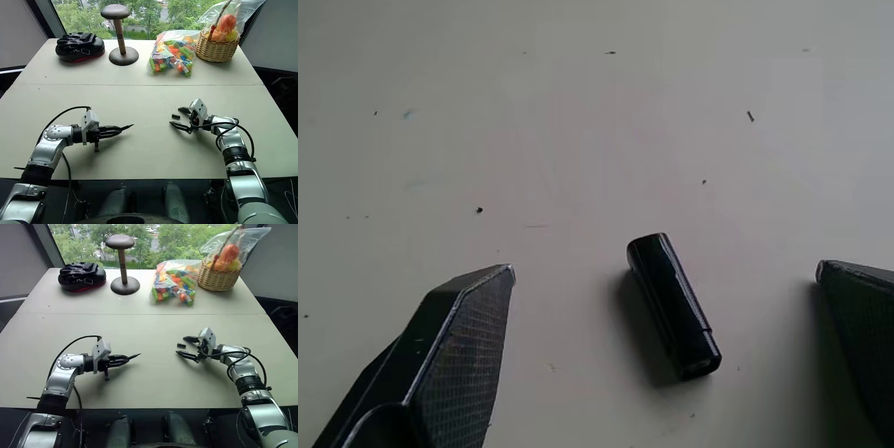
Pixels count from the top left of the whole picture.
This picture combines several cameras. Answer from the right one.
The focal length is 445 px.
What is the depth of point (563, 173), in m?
0.137
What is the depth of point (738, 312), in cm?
10.5
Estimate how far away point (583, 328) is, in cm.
10.6
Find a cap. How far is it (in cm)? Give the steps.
Position in the image: (672, 306)
Endpoints: (644, 236), (703, 375)
Apparent size = sqrt((703 - 644)**2 + (375 - 236)**2) = 151 px
True size ~ 3.5 cm
Depth = focal length * true size / apparent size = 445 * 3.5 / 151 = 10.3 cm
